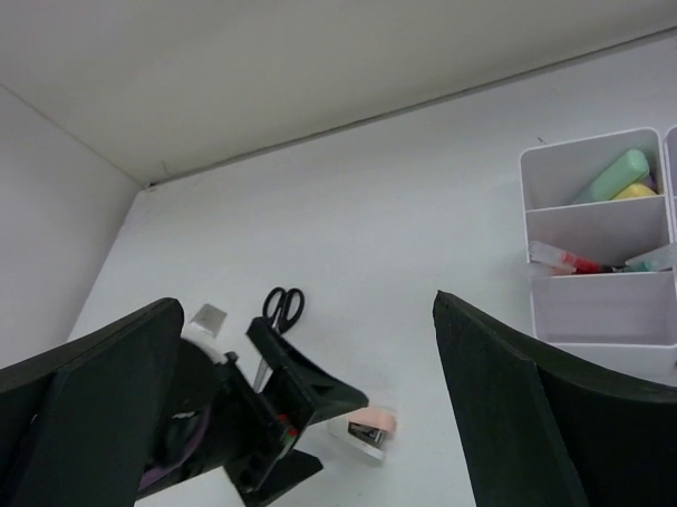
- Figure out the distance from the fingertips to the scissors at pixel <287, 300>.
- 44.3 cm away.
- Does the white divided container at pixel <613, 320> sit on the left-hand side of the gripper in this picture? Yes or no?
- No.
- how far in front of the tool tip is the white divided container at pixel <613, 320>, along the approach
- The white divided container at pixel <613, 320>: 10.7 cm.
